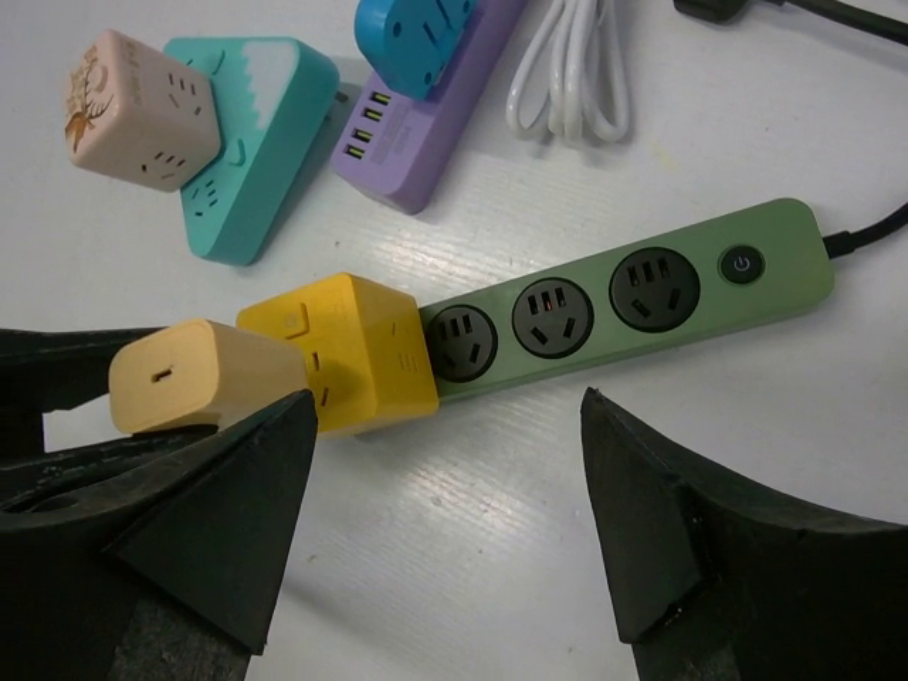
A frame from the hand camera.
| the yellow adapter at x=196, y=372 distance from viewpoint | 16 cm. |
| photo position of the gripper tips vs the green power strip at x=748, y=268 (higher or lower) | Lower. |
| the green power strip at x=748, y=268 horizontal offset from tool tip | Right: 12 cm. |
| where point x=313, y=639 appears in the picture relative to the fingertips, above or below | Below. |
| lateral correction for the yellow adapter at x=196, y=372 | Left. |
